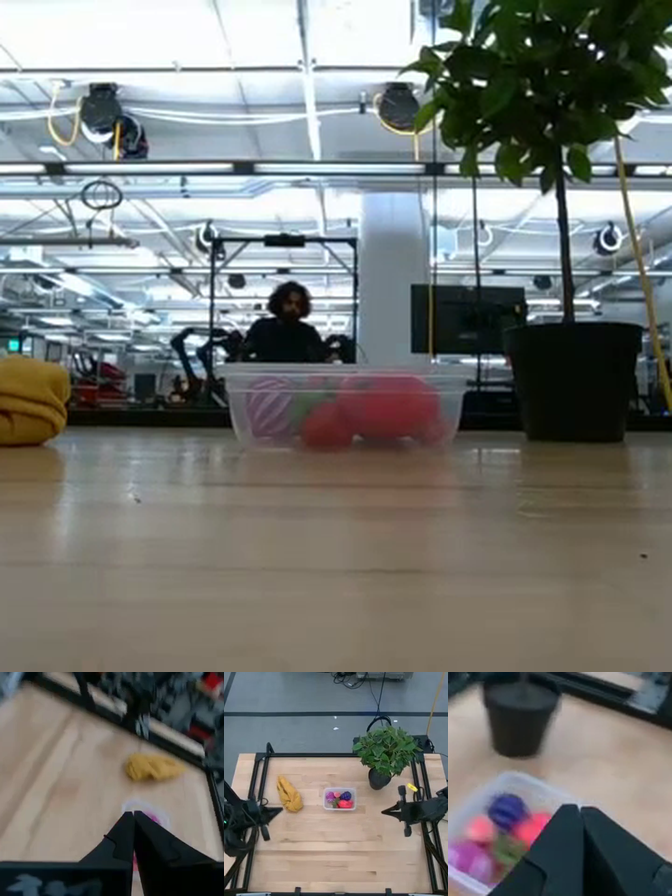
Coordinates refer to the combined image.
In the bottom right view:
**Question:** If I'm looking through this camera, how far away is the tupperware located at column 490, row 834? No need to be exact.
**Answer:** Roughly 47 centimetres

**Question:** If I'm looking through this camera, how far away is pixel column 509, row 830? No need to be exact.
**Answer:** Roughly 49 centimetres

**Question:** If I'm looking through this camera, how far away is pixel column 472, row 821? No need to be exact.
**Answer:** Roughly 48 centimetres

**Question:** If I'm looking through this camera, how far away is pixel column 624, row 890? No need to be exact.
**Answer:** Roughly 7 centimetres

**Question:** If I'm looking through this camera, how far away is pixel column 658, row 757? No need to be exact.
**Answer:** Roughly 72 centimetres

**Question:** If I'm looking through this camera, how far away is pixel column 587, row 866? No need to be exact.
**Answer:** Roughly 9 centimetres

